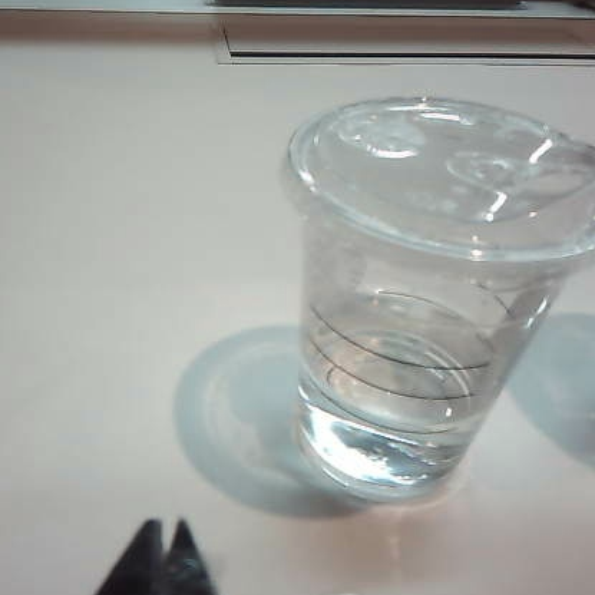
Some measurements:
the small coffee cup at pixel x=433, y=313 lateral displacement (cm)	right by 6
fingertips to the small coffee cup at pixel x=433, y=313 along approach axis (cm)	9
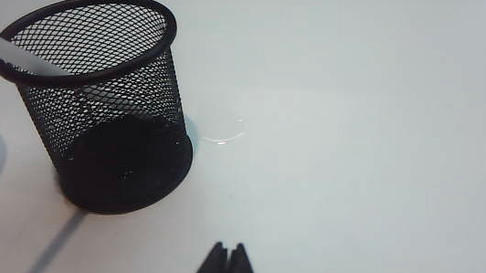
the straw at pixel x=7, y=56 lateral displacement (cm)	left by 10
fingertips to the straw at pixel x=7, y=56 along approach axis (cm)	9
